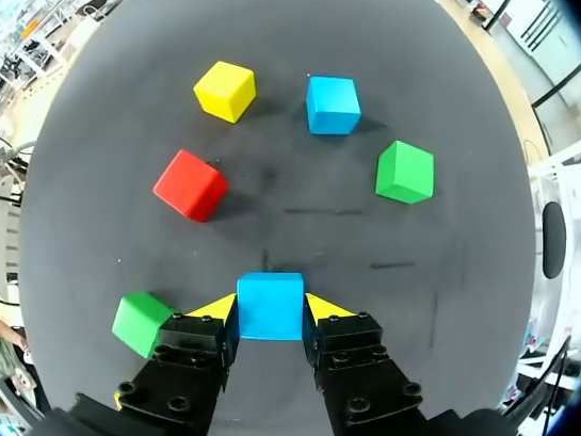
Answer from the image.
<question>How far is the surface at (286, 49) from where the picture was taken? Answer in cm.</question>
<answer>about 16.6 cm</answer>
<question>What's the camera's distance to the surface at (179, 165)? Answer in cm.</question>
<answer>about 11.5 cm</answer>
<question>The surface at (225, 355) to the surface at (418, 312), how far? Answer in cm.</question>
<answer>about 13.7 cm</answer>
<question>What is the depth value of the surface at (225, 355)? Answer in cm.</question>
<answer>about 7.2 cm</answer>
